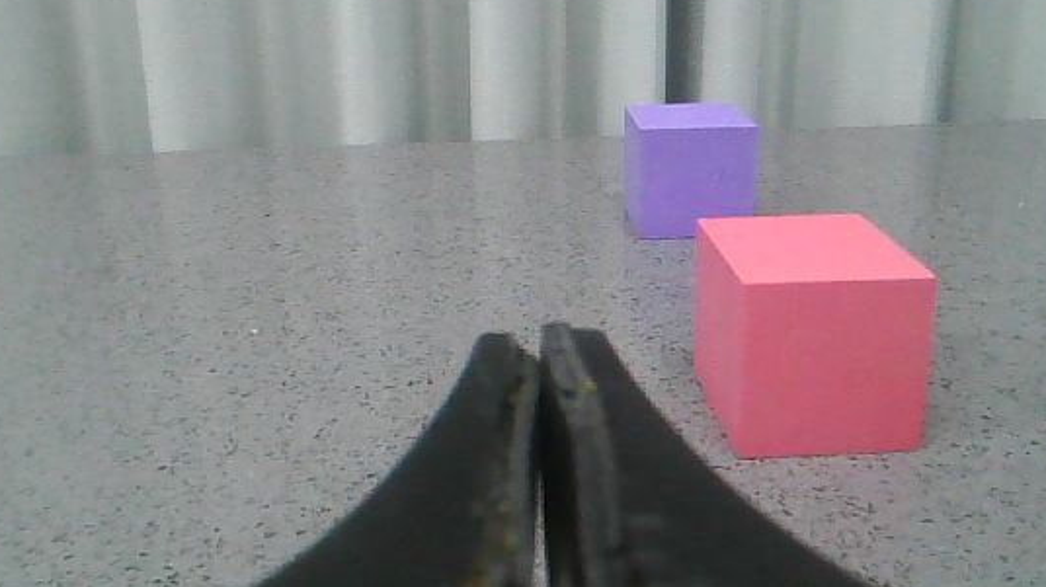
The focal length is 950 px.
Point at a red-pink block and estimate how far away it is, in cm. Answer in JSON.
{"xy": [814, 332], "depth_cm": 29.7}
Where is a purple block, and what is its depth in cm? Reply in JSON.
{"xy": [689, 168], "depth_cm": 49.7}
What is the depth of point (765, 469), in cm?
30.2
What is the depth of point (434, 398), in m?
0.348
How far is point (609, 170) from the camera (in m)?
0.636
